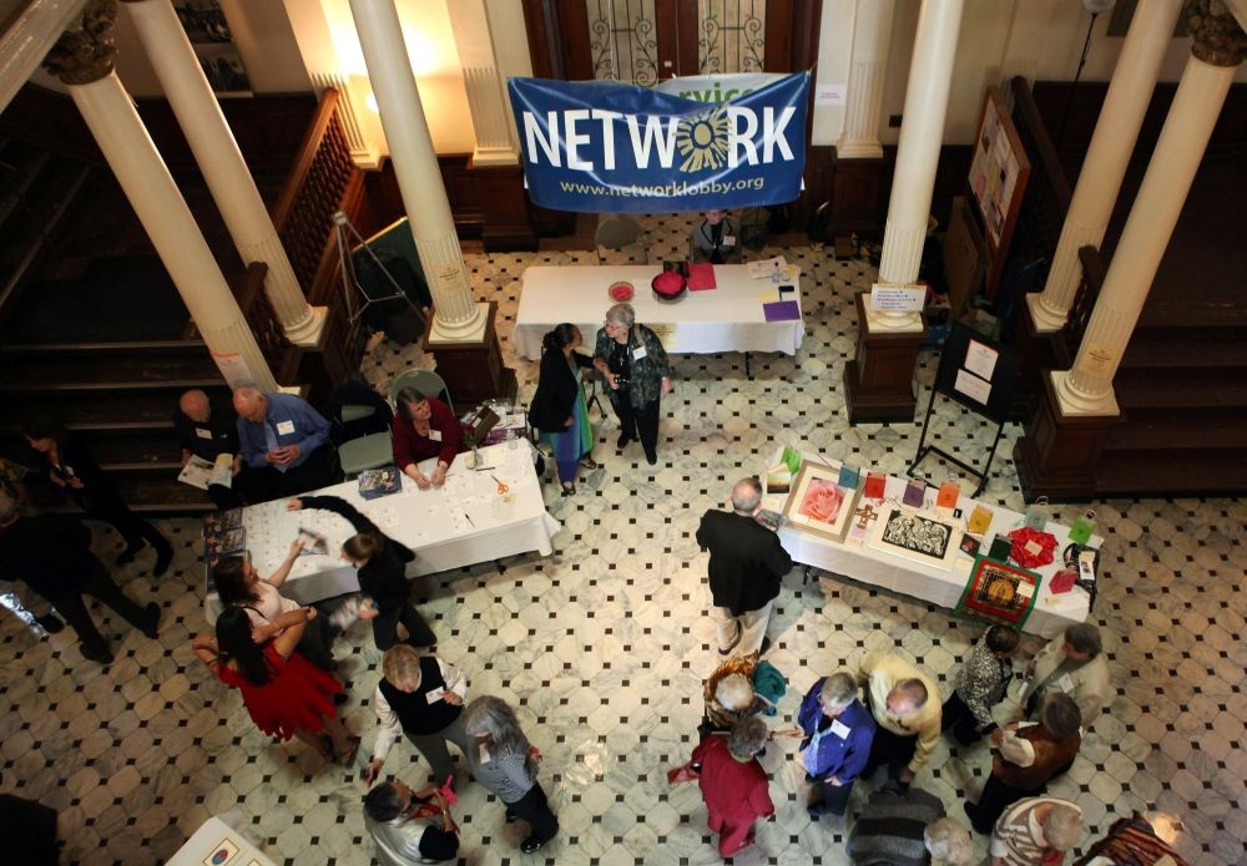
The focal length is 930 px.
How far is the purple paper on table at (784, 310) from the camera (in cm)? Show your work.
Endpoints: (763, 313), (799, 309)
Physical span ≈ 31.7 cm
Apparent span = √((799 - 763)² + (313 - 309)²) = 36 px
Depth = focal length × physical span / apparent span = 930 × 31.7 / 36 = 818.9 cm
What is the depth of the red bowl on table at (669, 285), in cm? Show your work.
Endpoints: (650, 285), (687, 285)
Physical span ≈ 32.8 cm
Apparent span = 687 - 650 = 37 px
Depth = focal length × physical span / apparent span = 930 × 32.8 / 37 = 824.4 cm
